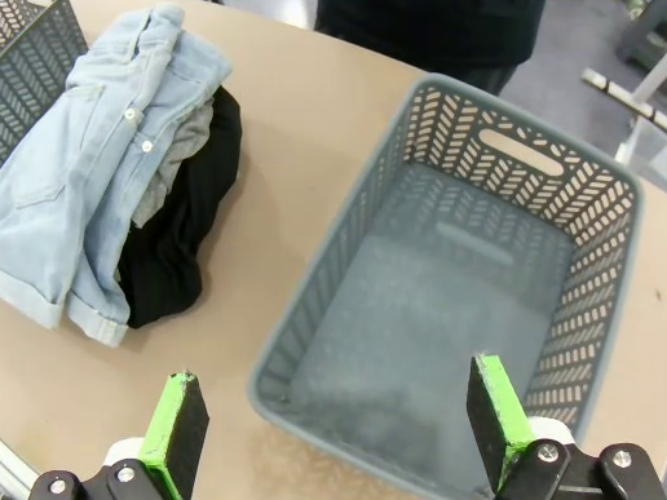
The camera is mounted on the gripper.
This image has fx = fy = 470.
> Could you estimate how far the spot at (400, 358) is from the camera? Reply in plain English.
Measured from the camera, the spot at (400, 358) is 41.0 centimetres away.
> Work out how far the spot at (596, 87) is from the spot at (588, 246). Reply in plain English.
As the crow flies, the spot at (596, 87) to the spot at (588, 246) is 163.5 centimetres.
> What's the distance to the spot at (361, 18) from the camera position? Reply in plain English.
Along the camera's viewing axis, the spot at (361, 18) is 61.3 centimetres out.
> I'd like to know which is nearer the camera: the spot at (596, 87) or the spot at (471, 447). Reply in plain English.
Comparing the spot at (596, 87) and the spot at (471, 447), the smaller distance from the camera belongs to the spot at (471, 447).
